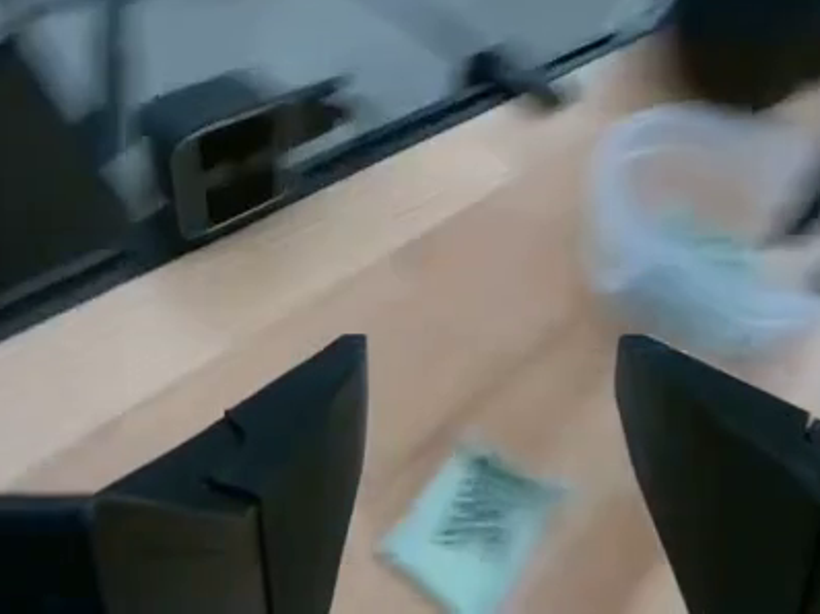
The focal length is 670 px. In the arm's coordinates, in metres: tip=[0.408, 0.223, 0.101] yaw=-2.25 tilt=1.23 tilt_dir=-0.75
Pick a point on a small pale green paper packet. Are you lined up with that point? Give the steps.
Small pale green paper packet: pixel (460, 544)
Where the gripper would land, going straight down: (389, 606)
Offset right in the picture ≈ 0.019 m
Offset up in the picture ≈ 0.016 m
Picture right, in the arm's axes = (cos(yaw), sin(yaw)) = (cos(-2.25), sin(-2.25)) = (-0.628, -0.778)
Picture up, in the arm's axes = (-sin(yaw), cos(yaw)) = (0.778, -0.628)
Move = offset right × picture right + offset up × picture up = 0.019 × (-0.628, -0.778) + 0.016 × (0.778, -0.628) = (0.001, -0.025) m
Goal = tip + move = (0.408, 0.223) + (0.001, -0.025) = (0.409, 0.198) m
Length of the move = √(0.001² + (-0.025)²) = 0.025 m
Lined up (within 0.02 m)? 0.025 ≥ 0.02, so no
